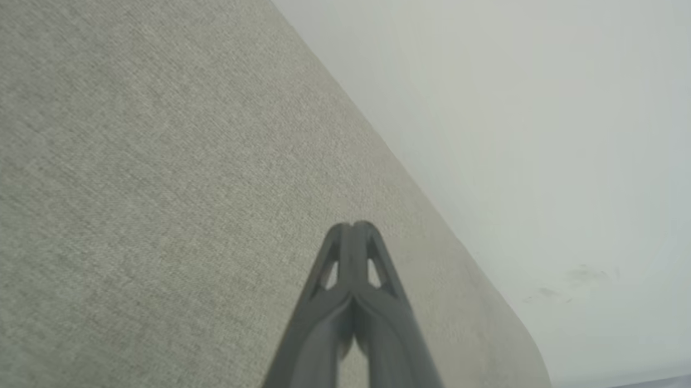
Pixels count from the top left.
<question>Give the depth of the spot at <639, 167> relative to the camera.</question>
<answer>Approximately 65.1 centimetres.</answer>
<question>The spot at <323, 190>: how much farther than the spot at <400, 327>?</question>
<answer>Estimated 22.6 centimetres.</answer>
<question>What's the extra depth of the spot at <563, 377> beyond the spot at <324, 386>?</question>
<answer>About 100.4 centimetres further away.</answer>
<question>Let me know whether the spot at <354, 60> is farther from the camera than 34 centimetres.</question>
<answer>yes</answer>
